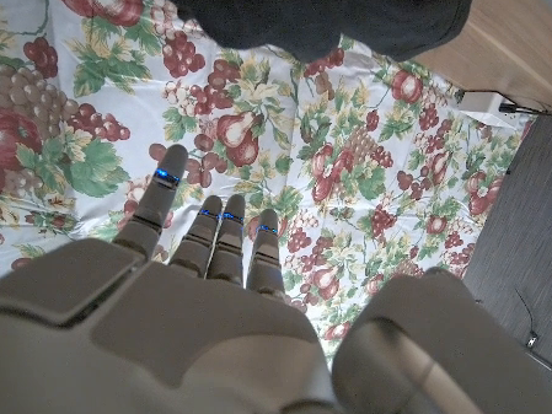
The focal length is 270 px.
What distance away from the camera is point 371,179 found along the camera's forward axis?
0.658 metres

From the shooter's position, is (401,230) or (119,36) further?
(401,230)

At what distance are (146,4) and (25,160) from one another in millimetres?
256

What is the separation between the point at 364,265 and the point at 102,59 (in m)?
0.683

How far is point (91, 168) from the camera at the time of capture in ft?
1.255

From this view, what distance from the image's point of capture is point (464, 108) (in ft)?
2.308

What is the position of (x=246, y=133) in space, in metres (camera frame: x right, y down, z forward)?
(-0.054, -0.123, 0.494)

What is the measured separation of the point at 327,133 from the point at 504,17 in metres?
0.275

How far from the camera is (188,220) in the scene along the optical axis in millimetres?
509

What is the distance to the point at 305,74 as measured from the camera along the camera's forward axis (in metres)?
0.488

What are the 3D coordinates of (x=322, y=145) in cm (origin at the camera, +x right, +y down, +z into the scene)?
(9.1, -11.1, 54.0)

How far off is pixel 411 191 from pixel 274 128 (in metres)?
0.431

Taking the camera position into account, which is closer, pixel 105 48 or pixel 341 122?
pixel 105 48

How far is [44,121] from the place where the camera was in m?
0.354

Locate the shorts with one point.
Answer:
[309, 14]

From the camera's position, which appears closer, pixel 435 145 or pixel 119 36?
pixel 119 36

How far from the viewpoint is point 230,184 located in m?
0.508

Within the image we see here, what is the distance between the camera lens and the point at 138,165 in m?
0.426
